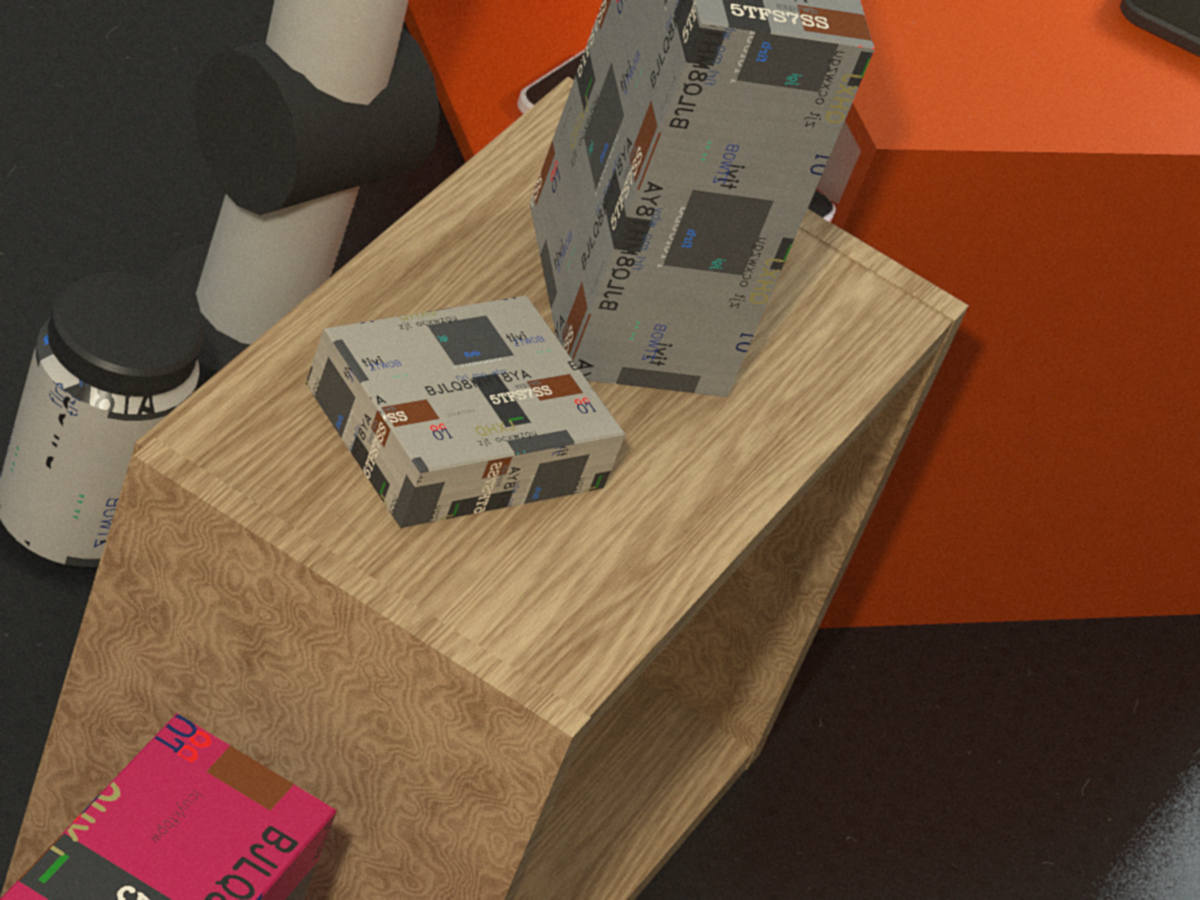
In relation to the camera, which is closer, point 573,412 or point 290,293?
point 573,412

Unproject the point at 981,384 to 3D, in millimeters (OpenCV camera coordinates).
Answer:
(157, -27, 1691)

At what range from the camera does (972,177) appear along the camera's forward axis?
159.9cm

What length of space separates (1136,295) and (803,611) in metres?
0.192

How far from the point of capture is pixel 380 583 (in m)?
1.344

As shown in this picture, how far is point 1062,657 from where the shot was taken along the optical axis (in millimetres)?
1807

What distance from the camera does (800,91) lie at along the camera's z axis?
4.491ft

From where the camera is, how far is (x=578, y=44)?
2.018m

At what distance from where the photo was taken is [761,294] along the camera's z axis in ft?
4.696

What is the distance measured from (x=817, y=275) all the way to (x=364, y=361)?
22.3 centimetres

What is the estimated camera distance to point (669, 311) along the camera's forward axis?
1.431m

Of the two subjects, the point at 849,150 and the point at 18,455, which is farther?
the point at 849,150

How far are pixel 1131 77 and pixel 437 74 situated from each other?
0.429 meters

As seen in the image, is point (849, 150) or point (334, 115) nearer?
point (334, 115)

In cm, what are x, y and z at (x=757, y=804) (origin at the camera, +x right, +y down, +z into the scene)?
(6.5, 14.5, 168.7)

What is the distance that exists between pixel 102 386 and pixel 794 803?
335mm

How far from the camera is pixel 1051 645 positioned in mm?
1811
